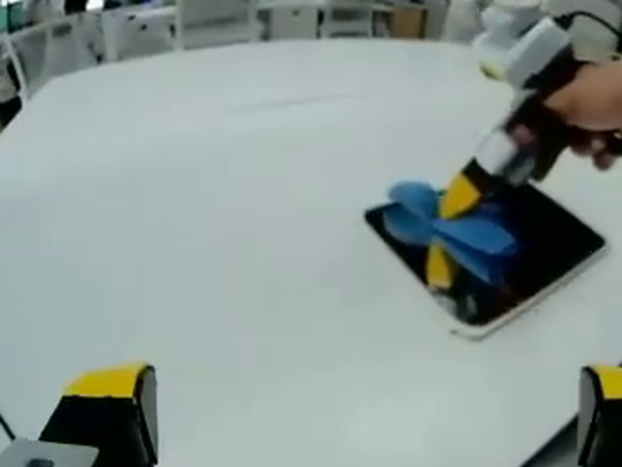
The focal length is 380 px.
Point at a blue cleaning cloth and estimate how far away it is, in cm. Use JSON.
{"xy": [476, 239], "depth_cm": 30.7}
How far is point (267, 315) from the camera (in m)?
0.26
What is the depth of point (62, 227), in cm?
30.7
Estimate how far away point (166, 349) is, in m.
0.22
